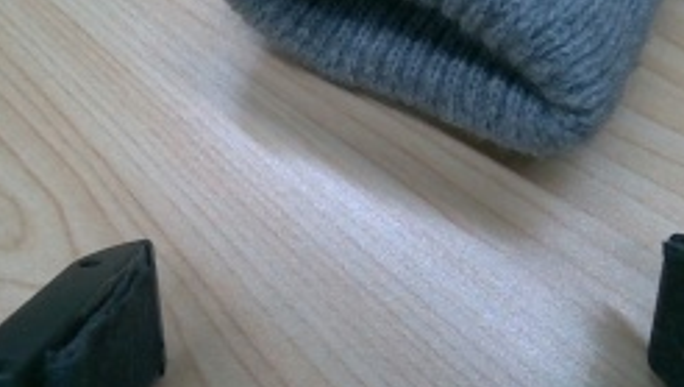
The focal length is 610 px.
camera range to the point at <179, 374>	99 millimeters.
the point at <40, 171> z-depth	120 millimeters.
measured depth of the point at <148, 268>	80 millimeters.
